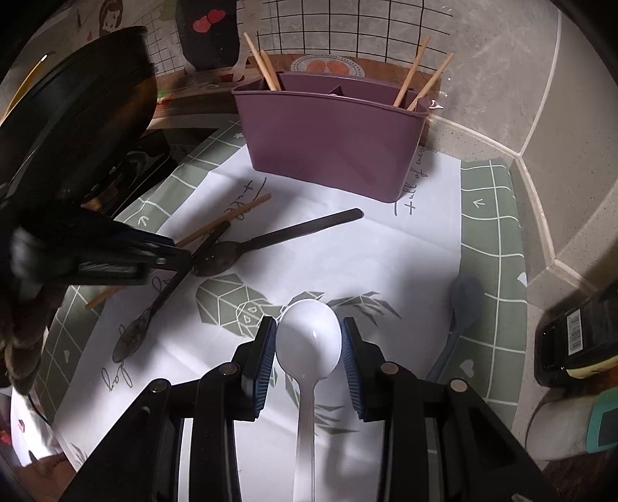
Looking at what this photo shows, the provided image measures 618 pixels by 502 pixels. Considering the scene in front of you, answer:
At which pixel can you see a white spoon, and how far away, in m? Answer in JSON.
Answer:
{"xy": [308, 340], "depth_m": 0.109}

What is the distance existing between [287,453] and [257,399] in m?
0.09

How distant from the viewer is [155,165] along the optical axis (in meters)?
0.29

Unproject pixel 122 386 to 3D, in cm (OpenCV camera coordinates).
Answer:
(-16.1, 10.8, 13.6)

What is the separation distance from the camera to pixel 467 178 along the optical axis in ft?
0.83

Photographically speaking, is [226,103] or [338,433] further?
[226,103]

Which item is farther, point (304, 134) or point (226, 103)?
point (226, 103)

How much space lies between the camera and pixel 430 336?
159 mm

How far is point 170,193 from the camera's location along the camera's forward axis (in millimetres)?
241

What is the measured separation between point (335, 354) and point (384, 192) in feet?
0.57

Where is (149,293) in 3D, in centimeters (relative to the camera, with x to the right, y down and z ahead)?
(-14.6, 2.9, 18.2)

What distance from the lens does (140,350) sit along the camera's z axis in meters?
0.15

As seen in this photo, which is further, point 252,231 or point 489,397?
point 252,231

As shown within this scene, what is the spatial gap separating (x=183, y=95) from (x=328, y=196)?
0.45 m

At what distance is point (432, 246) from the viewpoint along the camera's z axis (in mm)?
202

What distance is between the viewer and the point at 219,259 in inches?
7.98

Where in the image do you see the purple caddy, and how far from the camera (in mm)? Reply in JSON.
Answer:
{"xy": [328, 142], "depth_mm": 199}

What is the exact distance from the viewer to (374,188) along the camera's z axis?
0.22 metres

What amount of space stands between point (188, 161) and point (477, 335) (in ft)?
1.25
